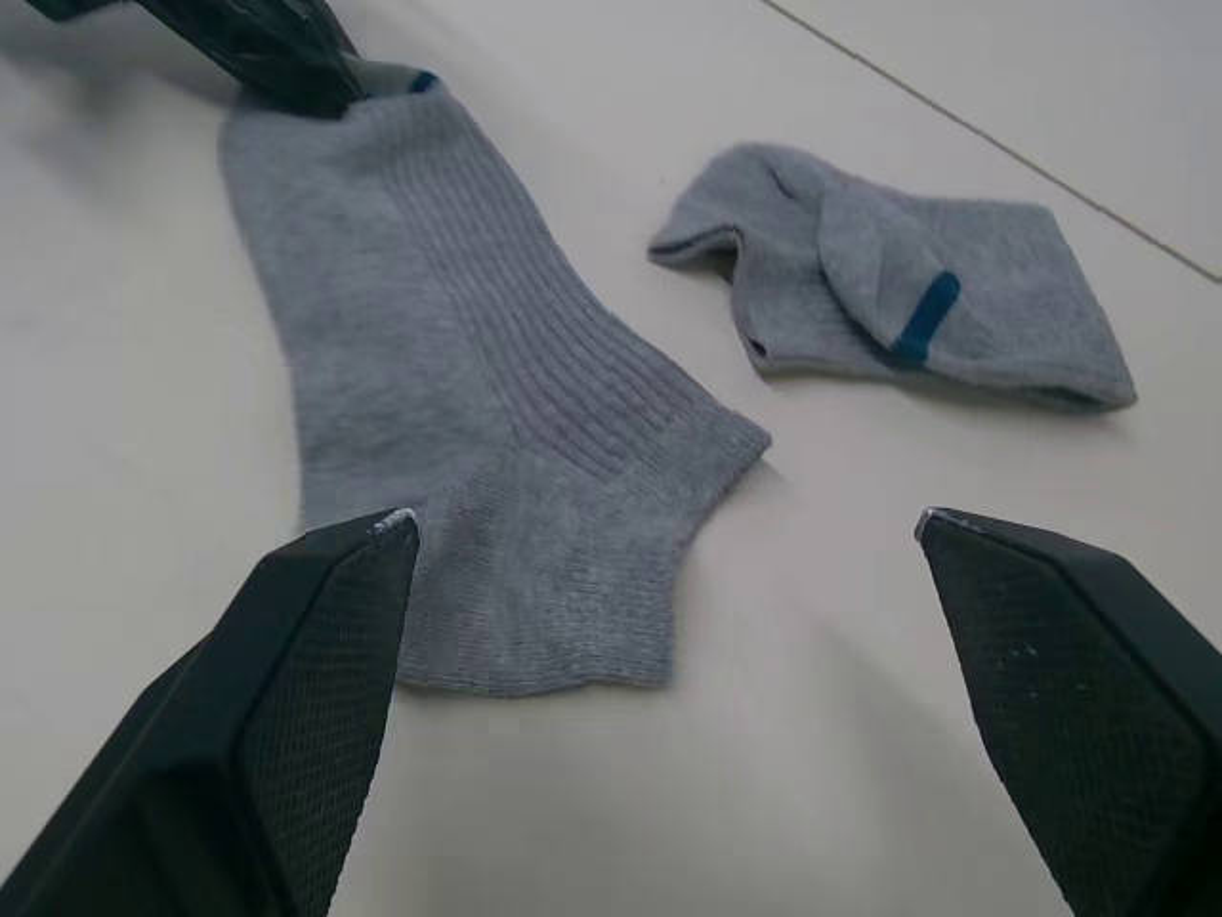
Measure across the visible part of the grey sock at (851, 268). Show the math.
Actual size ~ 12.5 cm
Edges: (652, 245), (1092, 296)
Apparent size = sqrt((1092 - 652)**2 + (296 - 245)**2) = 443 px
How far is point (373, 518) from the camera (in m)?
0.095
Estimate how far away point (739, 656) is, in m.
0.141
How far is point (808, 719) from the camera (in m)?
0.136
